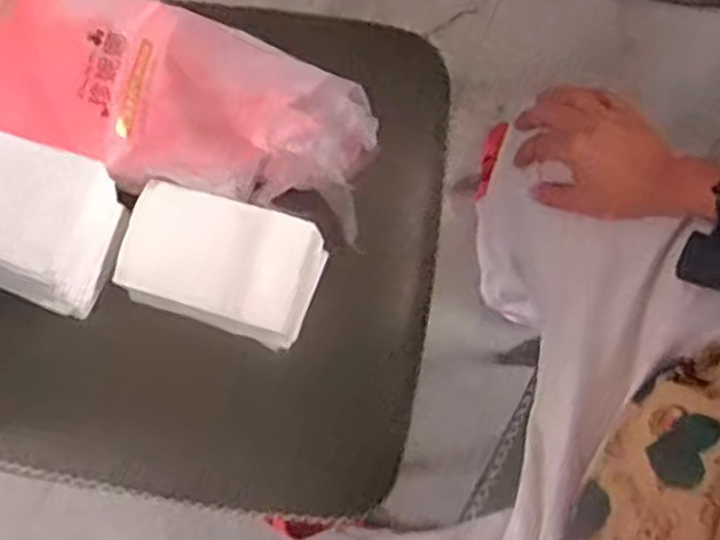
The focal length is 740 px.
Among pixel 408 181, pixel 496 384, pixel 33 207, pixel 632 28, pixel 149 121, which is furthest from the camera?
pixel 632 28

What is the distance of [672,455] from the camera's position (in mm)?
415

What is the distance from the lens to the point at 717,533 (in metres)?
0.338

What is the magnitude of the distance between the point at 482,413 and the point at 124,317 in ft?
1.817

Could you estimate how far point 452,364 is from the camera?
106.1 centimetres

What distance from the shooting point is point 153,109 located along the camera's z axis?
59.1 centimetres

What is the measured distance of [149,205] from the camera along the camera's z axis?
23.44 inches

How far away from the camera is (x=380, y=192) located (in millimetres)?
688

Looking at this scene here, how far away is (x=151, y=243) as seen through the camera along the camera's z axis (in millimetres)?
590

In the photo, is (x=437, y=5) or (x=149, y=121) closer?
(x=149, y=121)

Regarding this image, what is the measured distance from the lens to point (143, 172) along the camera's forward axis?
59.2 centimetres

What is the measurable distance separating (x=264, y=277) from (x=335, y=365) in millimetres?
167

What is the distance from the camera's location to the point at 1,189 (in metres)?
0.531

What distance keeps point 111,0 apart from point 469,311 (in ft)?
2.180

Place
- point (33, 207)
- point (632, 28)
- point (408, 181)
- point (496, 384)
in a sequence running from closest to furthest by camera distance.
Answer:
point (33, 207) < point (408, 181) < point (496, 384) < point (632, 28)

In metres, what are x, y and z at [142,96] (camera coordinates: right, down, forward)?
(-0.172, -0.137, 0.591)

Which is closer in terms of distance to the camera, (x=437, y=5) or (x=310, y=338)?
(x=310, y=338)

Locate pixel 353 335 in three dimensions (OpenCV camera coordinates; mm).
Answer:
(-7, 64, 716)

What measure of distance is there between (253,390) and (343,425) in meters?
0.092

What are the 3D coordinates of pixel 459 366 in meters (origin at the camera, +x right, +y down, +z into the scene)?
(0.142, 0.139, 1.062)

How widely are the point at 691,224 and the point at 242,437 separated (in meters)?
0.423

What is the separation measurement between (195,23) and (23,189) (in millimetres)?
191

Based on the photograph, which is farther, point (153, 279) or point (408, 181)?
point (408, 181)
